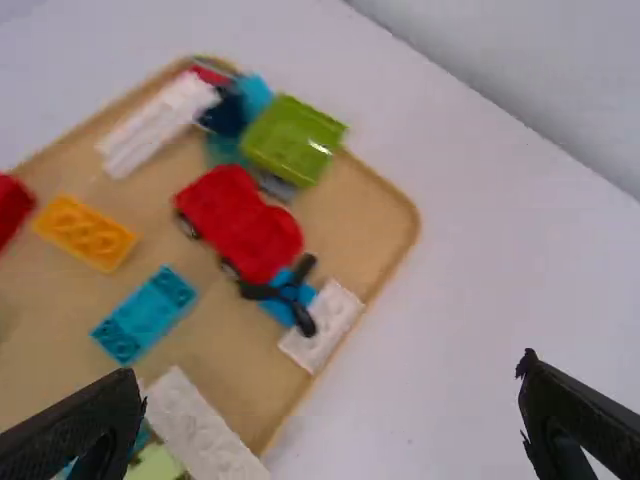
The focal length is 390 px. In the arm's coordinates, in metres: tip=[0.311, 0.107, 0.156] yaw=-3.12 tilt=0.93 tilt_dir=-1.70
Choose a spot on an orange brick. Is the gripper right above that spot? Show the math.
Orange brick: pixel (85, 233)
Spot straight below the gripper: (273, 417)
Gap right in the image ≈ -0.137 m
Gap up in the image ≈ 0.113 m
Image right, in the arm's axes = (cos(yaw), sin(yaw)) = (cos(-3.12), sin(-3.12)) = (-1.000, -0.022)
Image up, in the arm's axes = (-sin(yaw), cos(yaw)) = (0.022, -1.000)
Move = gap right × image right + gap up × image up = -0.137 × (-1.000, -0.022) + 0.113 × (0.022, -1.000) = (0.139, -0.110) m
Goal = tip + move = (0.311, 0.107) + (0.139, -0.110) = (0.450, -0.003) m
Length of the move = √(0.139² + (-0.110)²) = 0.177 m
Lined up (within 0.02 m)? 0.177 ≥ 0.02, so no
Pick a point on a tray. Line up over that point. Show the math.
Tray: pixel (350, 205)
Spot straight below the gripper: (273, 417)
Gap right in the image ≈ 0.056 m
Gap up in the image ≈ 0.168 m
Image right, in the arm's axes = (cos(yaw), sin(yaw)) = (cos(-3.12), sin(-3.12)) = (-1.000, -0.022)
Image up, in the arm's axes = (-sin(yaw), cos(yaw)) = (0.022, -1.000)
Move = gap right × image right + gap up × image up = 0.056 × (-1.000, -0.022) + 0.168 × (0.022, -1.000) = (-0.052, -0.169) m
Goal = tip + move = (0.311, 0.107) + (-0.052, -0.169) = (0.259, -0.062) m
Length of the move = √((-0.052)² + (-0.169)²) = 0.177 m
Lined up to begin with (within 0.02 m)? 0.177 ≥ 0.02, so no
